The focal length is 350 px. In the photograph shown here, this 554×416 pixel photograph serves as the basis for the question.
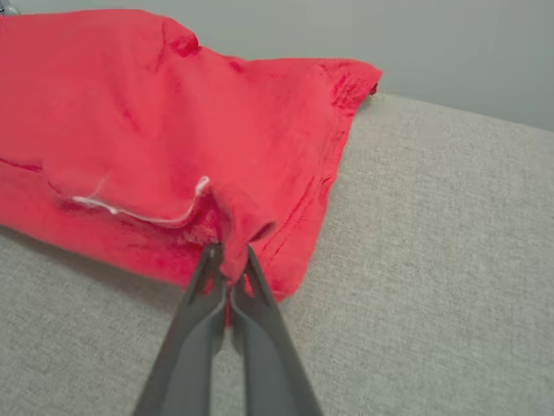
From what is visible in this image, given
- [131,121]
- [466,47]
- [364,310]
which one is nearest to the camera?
[364,310]

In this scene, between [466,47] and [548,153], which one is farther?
[466,47]

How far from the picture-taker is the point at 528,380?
180mm

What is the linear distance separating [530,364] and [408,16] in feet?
1.310

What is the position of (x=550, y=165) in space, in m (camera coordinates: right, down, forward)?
(0.195, -0.030, 0.284)

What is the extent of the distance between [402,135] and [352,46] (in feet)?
0.846

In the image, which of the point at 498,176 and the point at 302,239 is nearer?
the point at 302,239

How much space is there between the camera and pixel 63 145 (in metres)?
0.217

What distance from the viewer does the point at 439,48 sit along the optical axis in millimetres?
461

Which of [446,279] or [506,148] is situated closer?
[446,279]

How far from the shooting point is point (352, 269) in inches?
7.99

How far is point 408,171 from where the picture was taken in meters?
0.259

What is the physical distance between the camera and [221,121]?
242mm

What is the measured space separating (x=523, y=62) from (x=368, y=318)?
1.348 ft

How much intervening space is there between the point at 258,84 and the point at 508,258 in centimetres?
20.6

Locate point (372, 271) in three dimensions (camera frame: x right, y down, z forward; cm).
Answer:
(5.1, 3.5, 20.4)

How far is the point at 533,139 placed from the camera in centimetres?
30.6

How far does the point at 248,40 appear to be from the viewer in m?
0.531

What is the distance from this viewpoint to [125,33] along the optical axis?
0.986 feet

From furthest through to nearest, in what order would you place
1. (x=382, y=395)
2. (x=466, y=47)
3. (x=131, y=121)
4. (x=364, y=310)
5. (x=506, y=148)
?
(x=466, y=47)
(x=506, y=148)
(x=131, y=121)
(x=364, y=310)
(x=382, y=395)

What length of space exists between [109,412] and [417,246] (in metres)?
0.186

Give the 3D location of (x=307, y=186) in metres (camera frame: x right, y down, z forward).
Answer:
(0.017, -0.012, 0.216)

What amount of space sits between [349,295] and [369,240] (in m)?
0.039
